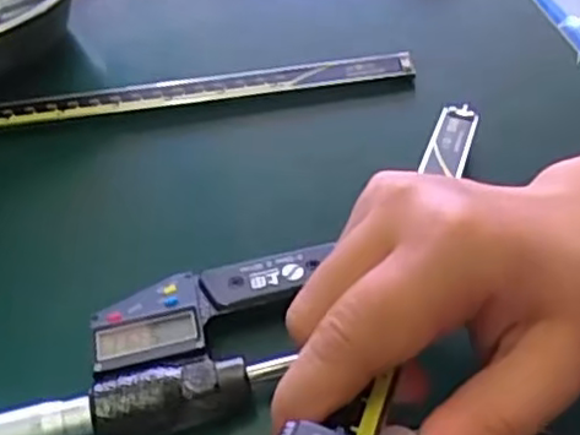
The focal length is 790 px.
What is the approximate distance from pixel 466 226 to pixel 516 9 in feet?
0.893

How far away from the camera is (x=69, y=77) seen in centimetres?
47.0

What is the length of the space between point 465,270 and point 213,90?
21.8cm

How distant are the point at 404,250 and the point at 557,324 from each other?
0.151 ft

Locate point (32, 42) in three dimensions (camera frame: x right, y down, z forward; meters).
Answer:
(-0.129, -0.089, 0.407)

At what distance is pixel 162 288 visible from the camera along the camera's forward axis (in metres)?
0.298

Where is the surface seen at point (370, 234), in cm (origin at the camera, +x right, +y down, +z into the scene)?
(2.2, 0.4, 21.4)

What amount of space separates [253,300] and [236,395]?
0.038 metres

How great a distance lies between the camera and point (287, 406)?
0.665 ft

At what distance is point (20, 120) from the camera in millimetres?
381

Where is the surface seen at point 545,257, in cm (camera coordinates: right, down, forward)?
(6.9, 1.1, 20.8)

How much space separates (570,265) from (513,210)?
0.075 ft

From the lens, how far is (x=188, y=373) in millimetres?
275

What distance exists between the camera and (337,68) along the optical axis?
1.279 feet

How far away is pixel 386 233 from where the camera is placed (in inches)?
8.21

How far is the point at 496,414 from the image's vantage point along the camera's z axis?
19.4 cm

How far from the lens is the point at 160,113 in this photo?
38.5cm
